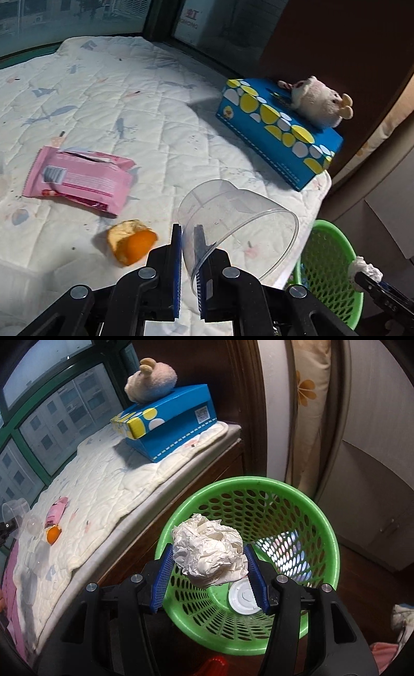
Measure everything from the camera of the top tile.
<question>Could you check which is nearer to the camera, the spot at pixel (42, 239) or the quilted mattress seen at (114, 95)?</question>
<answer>the spot at pixel (42, 239)</answer>
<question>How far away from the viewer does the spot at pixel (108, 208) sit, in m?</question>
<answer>approximately 0.208 m</answer>
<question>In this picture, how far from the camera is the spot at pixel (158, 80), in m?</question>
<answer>approximately 0.458 m</answer>
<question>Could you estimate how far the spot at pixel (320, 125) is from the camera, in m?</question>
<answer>approximately 0.343 m</answer>
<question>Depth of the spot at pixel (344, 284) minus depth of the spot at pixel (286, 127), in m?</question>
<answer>approximately 0.081 m</answer>
